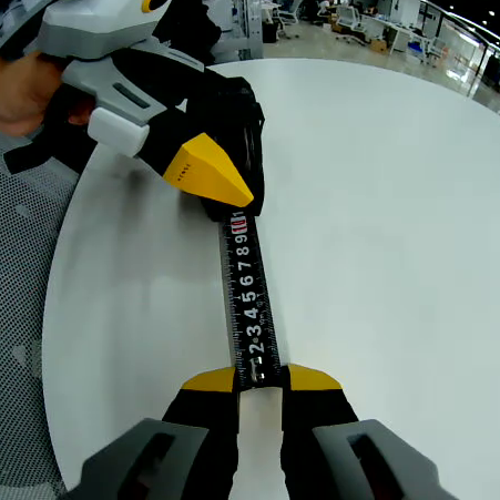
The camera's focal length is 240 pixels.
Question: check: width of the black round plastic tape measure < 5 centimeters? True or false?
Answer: True.

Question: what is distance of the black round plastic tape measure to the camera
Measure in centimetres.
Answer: 10.6

